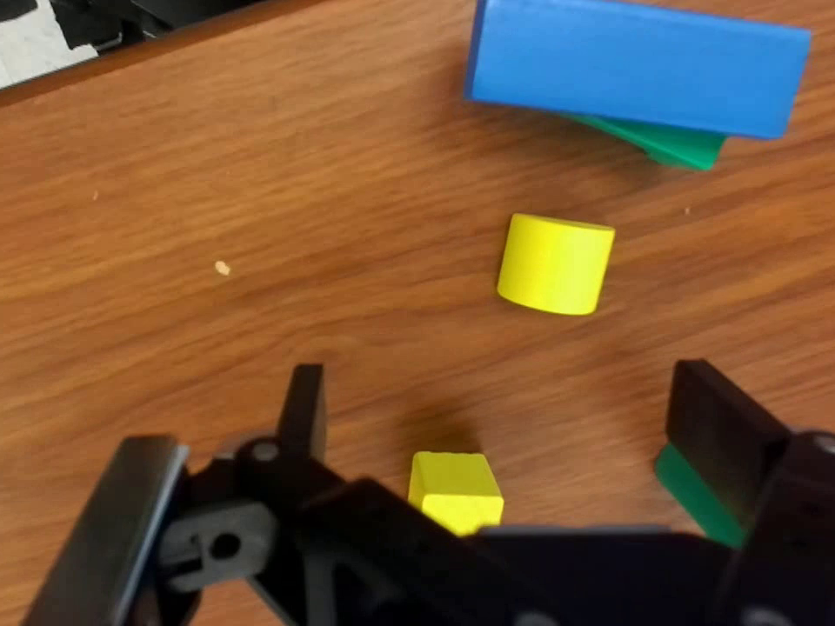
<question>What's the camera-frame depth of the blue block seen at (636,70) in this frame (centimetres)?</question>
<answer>16.1 cm.</answer>
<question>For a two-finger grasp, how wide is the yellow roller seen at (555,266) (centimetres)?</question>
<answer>3.4 cm.</answer>
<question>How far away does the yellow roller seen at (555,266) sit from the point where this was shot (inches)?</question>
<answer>8.2 in.</answer>
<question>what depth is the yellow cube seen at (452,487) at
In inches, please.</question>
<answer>8.5 in.</answer>
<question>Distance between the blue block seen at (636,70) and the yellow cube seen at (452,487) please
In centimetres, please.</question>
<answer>13.9 cm.</answer>
